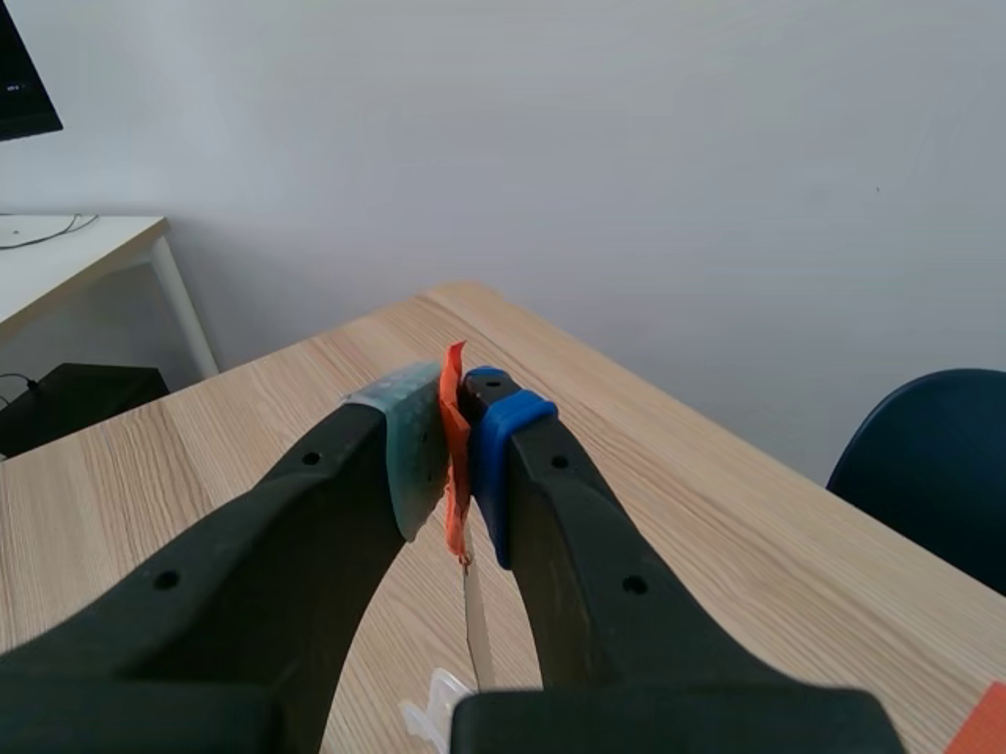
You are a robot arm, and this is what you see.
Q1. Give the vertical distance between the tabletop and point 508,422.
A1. 323 millimeters

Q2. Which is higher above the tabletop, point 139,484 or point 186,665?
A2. Point 186,665

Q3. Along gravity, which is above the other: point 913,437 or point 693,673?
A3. Point 693,673

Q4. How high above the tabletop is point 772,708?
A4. 342 millimeters

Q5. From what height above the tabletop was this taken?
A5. 390 millimeters

